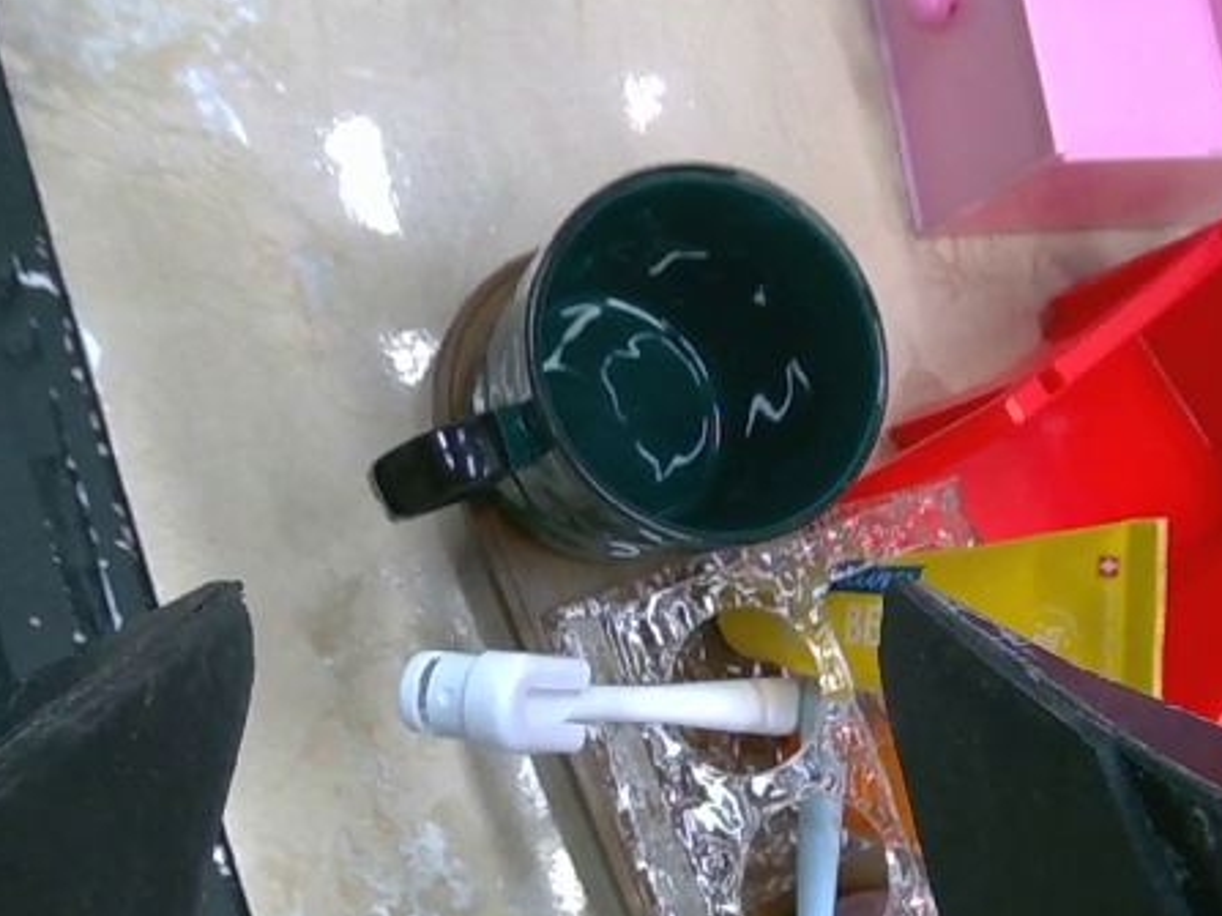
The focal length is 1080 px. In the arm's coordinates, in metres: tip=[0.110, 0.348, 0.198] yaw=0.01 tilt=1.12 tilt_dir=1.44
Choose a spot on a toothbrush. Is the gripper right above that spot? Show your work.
Toothbrush: pixel (526, 704)
Spot straight below the gripper: (405, 666)
Gap right in the picture ≈ 0.000 m
Gap up in the picture ≈ -0.013 m
Picture right, in the arm's axes = (cos(yaw), sin(yaw)) = (cos(0.01), sin(0.01)) = (1.000, 0.010)
Picture up, in the arm's axes = (-sin(yaw), cos(yaw)) = (-0.010, 1.000)
Move = gap right * picture right + gap up * picture up = 0.000 * (1.000, 0.010) + (-0.013) * (-0.010, 1.000) = (0.000, -0.013) m
New position = tip + move = (0.110, 0.348) + (0.000, -0.013) = (0.110, 0.335) m
Distance to move = sqrt(0.000^2 + (-0.013)^2) = 0.013 m
Lined up (within 0.02 m)? 0.013 < 0.02, so yes
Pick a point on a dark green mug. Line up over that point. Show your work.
Dark green mug: pixel (682, 375)
Spot straight below the gripper: (405, 666)
Gap right in the picture ≈ 0.073 m
Gap up in the picture ≈ 0.083 m
Picture right, in the arm's axes = (cos(yaw), sin(yaw)) = (cos(0.01), sin(0.01)) = (1.000, 0.010)
Picture up, in the arm's axes = (-sin(yaw), cos(yaw)) = (-0.010, 1.000)
Move = gap right * picture right + gap up * picture up = 0.073 * (1.000, 0.010) + 0.083 * (-0.010, 1.000) = (0.072, 0.084) m
New position = tip + move = (0.110, 0.348) + (0.072, 0.084) = (0.182, 0.432) m
Distance to move = sqrt(0.072^2 + 0.084^2) = 0.111 m
Lined up before moving (within 0.02 m)? 0.111 >= 0.02, so no
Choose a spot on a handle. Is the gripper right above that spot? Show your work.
Handle: pixel (457, 460)
Spot straight below the gripper: (405, 666)
Gap right in the picture ≈ -0.002 m
Gap up in the picture ≈ 0.040 m
Picture right, in the arm's axes = (cos(yaw), sin(yaw)) = (cos(0.01), sin(0.01)) = (1.000, 0.010)
Picture up, in the arm's axes = (-sin(yaw), cos(yaw)) = (-0.010, 1.000)
Move = gap right * picture right + gap up * picture up = -0.002 * (1.000, 0.010) + 0.040 * (-0.010, 1.000) = (-0.002, 0.040) m
New position = tip + move = (0.110, 0.348) + (-0.002, 0.040) = (0.108, 0.388) m
Distance to move = sqrt((-0.002)^2 + 0.040^2) = 0.040 m
Lined up (within 0.02 m)? 0.040 >= 0.02, so no
